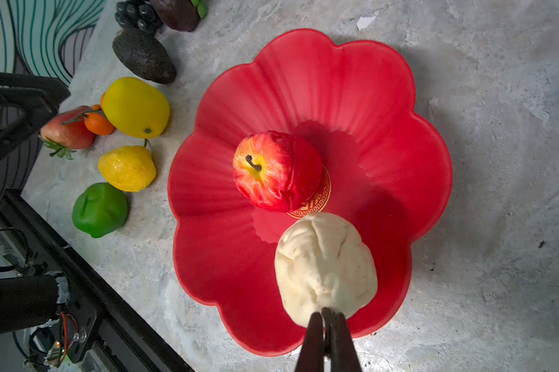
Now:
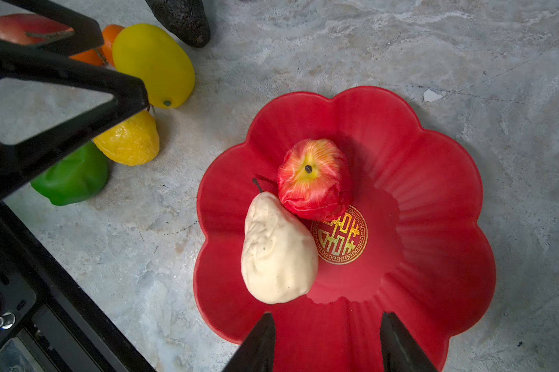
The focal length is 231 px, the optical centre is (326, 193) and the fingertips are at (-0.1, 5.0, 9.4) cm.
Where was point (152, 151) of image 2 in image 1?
[147, 174]
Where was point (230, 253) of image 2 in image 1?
[204, 232]
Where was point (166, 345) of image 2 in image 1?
[184, 333]
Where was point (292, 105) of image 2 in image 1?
[226, 85]
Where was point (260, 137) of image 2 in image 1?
[209, 124]
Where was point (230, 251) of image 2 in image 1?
[204, 230]
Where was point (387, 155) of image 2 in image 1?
[324, 93]
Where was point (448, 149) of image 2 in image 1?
[369, 53]
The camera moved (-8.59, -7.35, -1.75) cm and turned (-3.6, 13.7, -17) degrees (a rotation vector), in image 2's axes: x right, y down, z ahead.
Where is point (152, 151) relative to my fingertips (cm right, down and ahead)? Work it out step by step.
Same point in image 1: (147, 174)
Lens distortion: small
With the camera's turn undone = (147, 174) rotated by (3.6, -13.7, 17) degrees = (54, 76)
Parallax in x = 54 - 152 = -98 px
Pixels from centre = 54 - 326 = -272 px
Depth = (focal length · move right - pixels from centre · move ahead) / parallax = (231 · (-8.59) - (-272) · (-1.75)) / (-98) = (-1984.29 - 476) / (-98) = -2460.29 / (-98) = 25.1 cm
Right of the camera ≈ -19.0 cm
Down from the camera ≈ -4.3 cm
Offset = (right, down, depth) - fingertips = (-19.0, -4.3, 25.1) - (-0.1, 5.0, 9.4) = (-18.9, -9.3, 15.7) cm
Would the fingertips close on that exact spot? no
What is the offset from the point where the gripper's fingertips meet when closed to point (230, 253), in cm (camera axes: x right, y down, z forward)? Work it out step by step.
Same point in image 1: (204, 232)
Lens distortion: small
With the camera's turn undone = (204, 232) rotated by (3.6, -13.7, 17) degrees = (117, 170)
Parallax in x = 117 - 230 = -113 px
Pixels from centre = 117 - 326 = -209 px
Depth = (focal length · move right - pixels from centre · move ahead) / parallax = (231 · (-8.59) - (-209) · (-1.75)) / (-113) = (-1984.29 - 365.75) / (-113) = -2350.04 / (-113) = 20.8 cm
Right of the camera ≈ -8.7 cm
Down from the camera ≈ 5.0 cm
Offset = (right, down, depth) - fingertips = (-8.7, 5.0, 20.8) - (-0.1, 5.0, 9.4) = (-8.6, 0.0, 11.4) cm
Would the fingertips close on that exact spot? no
